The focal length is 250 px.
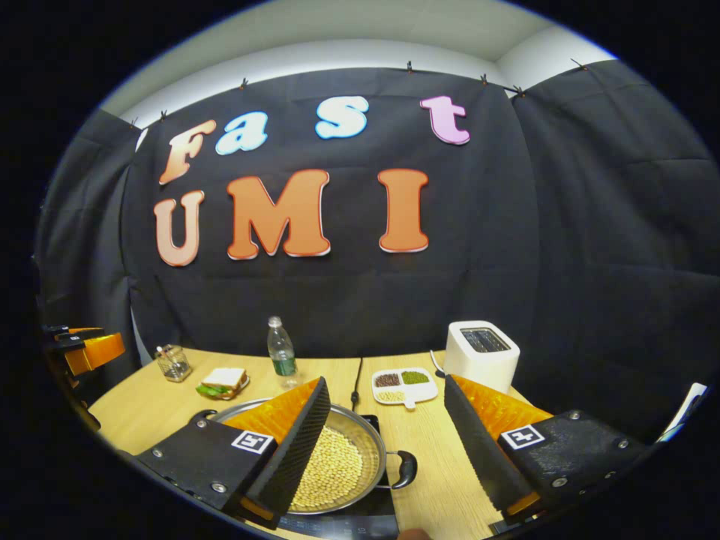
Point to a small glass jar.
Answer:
(172, 363)

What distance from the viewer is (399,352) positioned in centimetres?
79.7

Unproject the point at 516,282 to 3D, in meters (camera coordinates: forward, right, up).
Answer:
(0.774, 0.592, -0.051)

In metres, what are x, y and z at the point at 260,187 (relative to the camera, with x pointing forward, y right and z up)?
(0.708, -0.335, 0.311)

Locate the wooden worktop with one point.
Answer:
(426, 457)

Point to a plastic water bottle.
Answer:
[282, 351]

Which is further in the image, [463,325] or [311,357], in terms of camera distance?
[311,357]

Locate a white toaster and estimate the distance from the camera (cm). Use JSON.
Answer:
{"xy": [482, 352], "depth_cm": 37.9}

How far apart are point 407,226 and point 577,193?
68.9cm

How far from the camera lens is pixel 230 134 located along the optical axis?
27.20 inches

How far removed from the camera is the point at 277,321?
0.522 m

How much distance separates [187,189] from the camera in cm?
70.4

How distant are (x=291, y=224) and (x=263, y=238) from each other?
0.107 meters

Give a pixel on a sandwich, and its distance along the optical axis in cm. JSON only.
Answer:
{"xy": [223, 381], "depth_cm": 49.2}

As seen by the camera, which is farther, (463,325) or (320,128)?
(320,128)

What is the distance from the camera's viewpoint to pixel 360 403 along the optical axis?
0.467m

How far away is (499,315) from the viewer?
2.579ft

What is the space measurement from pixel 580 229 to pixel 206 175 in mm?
1398

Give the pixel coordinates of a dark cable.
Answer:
(356, 379)

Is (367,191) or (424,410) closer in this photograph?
(424,410)

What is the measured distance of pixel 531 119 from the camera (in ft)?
2.168

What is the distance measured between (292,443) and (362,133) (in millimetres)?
875

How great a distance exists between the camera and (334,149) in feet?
2.311
